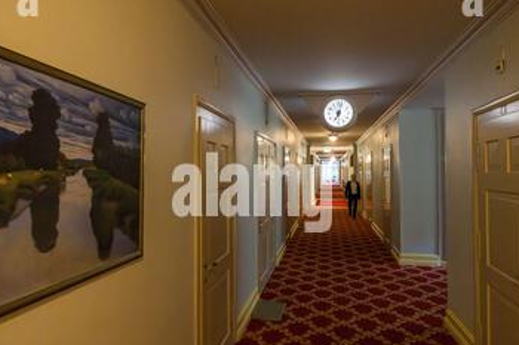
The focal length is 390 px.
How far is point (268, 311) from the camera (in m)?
4.395
